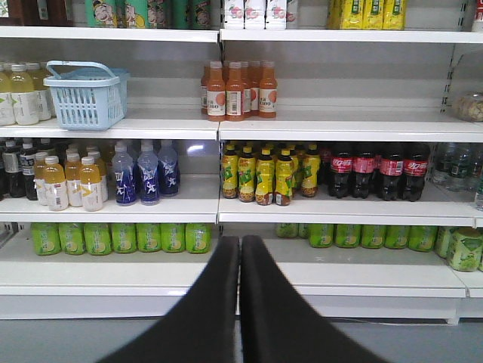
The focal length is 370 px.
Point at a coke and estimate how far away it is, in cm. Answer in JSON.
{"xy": [364, 169], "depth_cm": 122.3}
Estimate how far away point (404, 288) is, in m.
1.34
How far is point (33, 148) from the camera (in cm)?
135.2
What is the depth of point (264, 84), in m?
1.16
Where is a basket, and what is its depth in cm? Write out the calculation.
Position in the image: (84, 94)
Opposite edges: (51, 94), (127, 97)
Apparent span = sqrt((127 - 51)^2 + (97 - 94)^2) = 76 px
True span: about 21.9 cm
Distance = focal length * true span / apparent span = 370 * 21.9 / 76 = 106.6 cm
